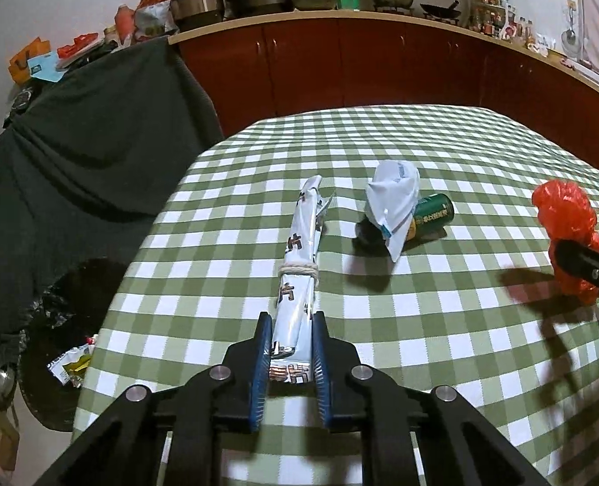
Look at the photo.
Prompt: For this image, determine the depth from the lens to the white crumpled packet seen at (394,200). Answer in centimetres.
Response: approximately 14 centimetres

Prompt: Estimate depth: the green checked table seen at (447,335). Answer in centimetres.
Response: approximately 12 centimetres

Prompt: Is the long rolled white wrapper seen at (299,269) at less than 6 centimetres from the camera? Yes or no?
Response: no

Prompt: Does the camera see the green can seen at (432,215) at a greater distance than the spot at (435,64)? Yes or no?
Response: no

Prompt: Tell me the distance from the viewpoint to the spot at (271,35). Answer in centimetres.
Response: approximately 90 centimetres

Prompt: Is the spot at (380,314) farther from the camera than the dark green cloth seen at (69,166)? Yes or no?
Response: no

